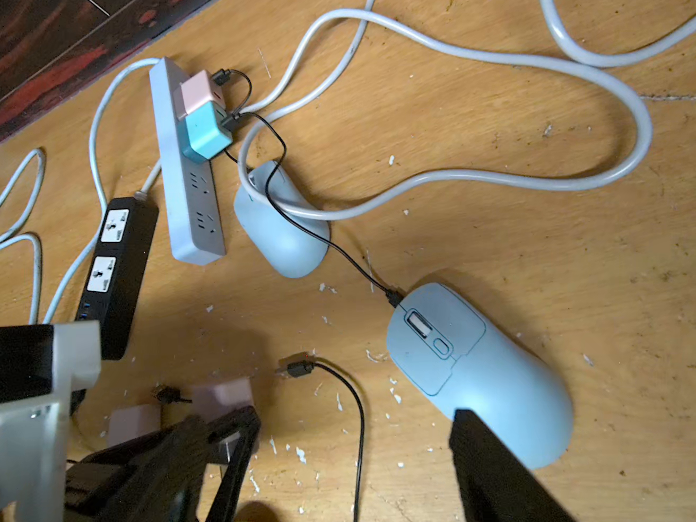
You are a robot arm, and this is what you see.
The remaining forward travel before the fingers are even with the power strip @ (113, 283) is two hundred thirty-seven millimetres.
Aligning the TCP with the teal charger block @ (209, 137) requires a shift to the left.
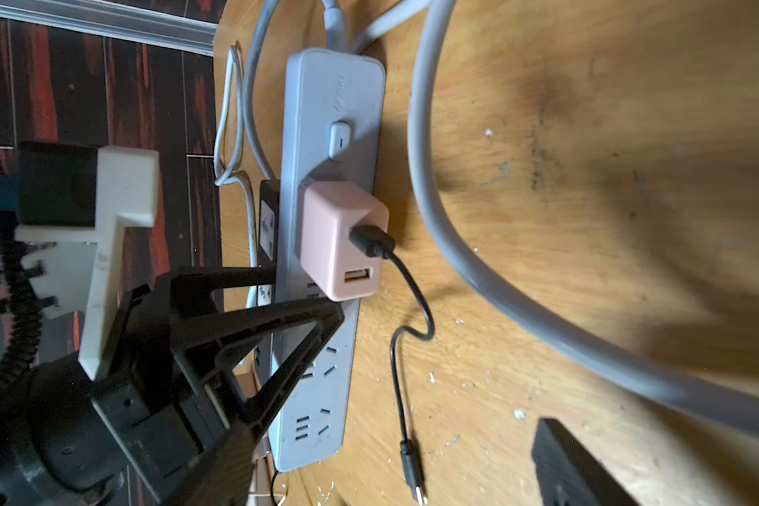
The remaining forward travel before the fingers are even with the pink charger @ (337, 204) is seventy-nine millimetres.
Aligning the TCP with the pink charger @ (337, 204) requires a shift to the left.
